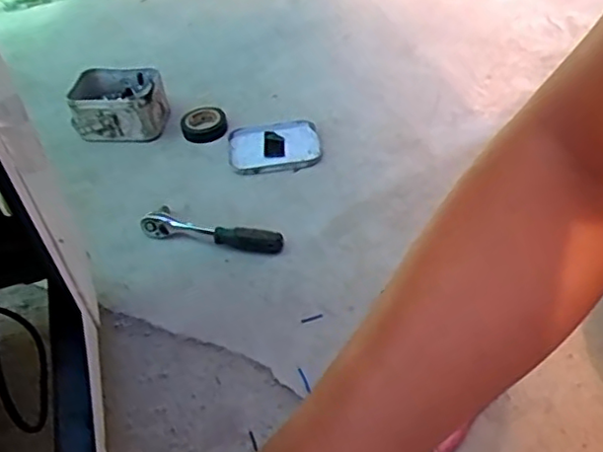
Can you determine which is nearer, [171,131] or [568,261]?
[568,261]

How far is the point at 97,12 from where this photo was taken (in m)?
1.002

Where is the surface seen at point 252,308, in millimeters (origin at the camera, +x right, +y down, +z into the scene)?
(-46, 77, 597)

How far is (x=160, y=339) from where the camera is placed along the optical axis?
582 mm

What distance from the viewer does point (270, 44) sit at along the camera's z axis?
920 mm

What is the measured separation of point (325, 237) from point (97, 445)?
305 millimetres

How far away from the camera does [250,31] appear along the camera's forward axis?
0.928 m

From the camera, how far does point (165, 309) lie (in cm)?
60.2

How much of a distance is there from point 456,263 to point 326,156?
1.562ft

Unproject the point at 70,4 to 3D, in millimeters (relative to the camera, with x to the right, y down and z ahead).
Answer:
(-370, -355, 1024)

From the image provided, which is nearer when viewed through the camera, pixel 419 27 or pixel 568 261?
pixel 568 261

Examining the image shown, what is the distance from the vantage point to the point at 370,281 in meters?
0.603

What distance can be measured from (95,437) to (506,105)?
602 mm

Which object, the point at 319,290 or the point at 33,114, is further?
the point at 33,114

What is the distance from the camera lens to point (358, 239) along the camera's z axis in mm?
649

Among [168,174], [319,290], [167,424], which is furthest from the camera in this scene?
[168,174]

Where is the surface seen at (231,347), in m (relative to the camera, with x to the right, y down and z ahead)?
(-0.062, 0.108, 0.567)

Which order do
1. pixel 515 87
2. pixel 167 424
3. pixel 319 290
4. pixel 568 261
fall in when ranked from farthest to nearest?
pixel 515 87, pixel 319 290, pixel 167 424, pixel 568 261

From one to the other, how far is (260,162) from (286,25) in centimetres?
30.7

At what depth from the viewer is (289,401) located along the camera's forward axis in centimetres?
52.9

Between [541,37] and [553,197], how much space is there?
0.707 m

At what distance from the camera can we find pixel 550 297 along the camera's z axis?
274 mm

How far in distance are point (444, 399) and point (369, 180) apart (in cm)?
46.3
